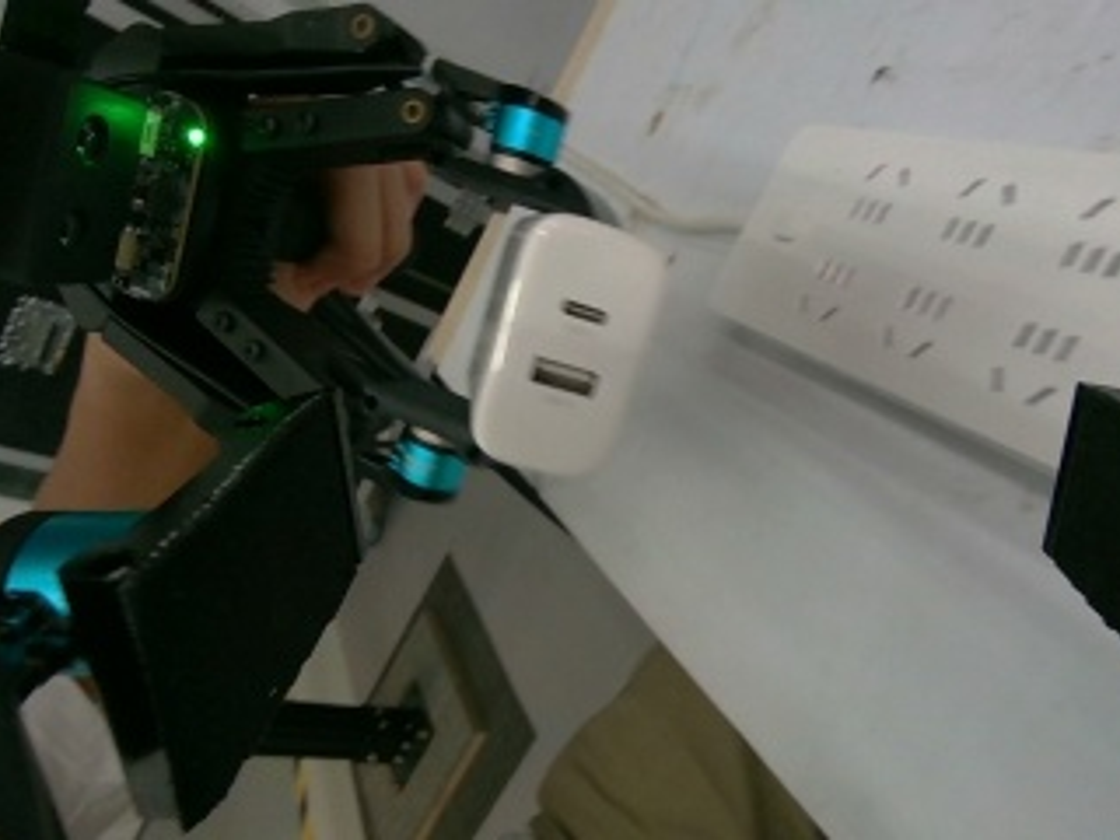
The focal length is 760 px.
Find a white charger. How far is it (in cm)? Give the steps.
Pixel: (579, 288)
Edge pixels: (529, 466), (596, 223)
Span in the image = √((596 - 529)² + (466 - 223)²) = 252 px
Real span ≈ 4.6 cm
Distance from the camera = focal length · real span / span in the image = 760 · 4.6 / 252 = 13.9 cm
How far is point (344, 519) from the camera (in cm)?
9.4
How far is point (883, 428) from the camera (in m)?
0.273
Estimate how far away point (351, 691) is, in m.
2.268
